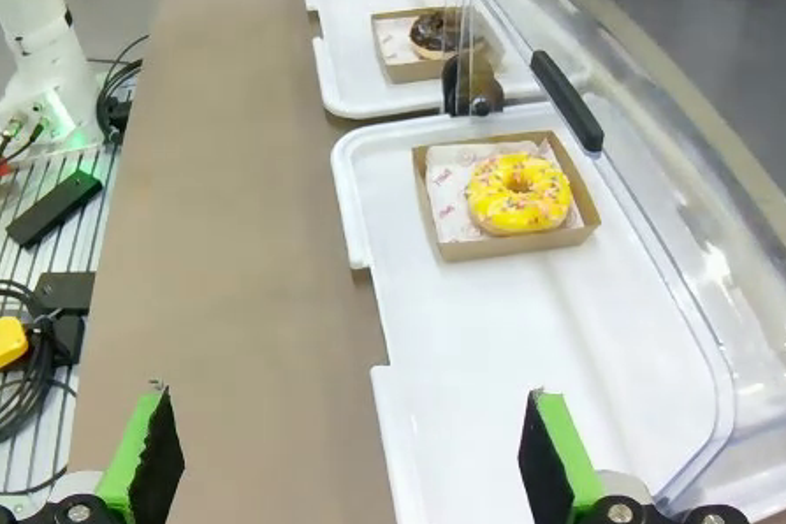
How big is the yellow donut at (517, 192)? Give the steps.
Physical span ≈ 9.2 cm
Edge pixels: (466, 195), (570, 195)
Apparent span = 570 - 466 = 104 px
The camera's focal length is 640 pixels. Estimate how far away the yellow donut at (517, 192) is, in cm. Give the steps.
Depth = focal length * physical span / apparent span = 640 * 9.2 / 104 = 56.6 cm
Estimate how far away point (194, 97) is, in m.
0.778
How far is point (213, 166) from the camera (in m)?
0.671
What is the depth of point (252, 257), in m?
0.569
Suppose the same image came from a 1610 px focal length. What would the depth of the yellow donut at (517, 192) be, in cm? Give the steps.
Depth = focal length * physical span / apparent span = 1610 * 9.2 / 104 = 142.4 cm
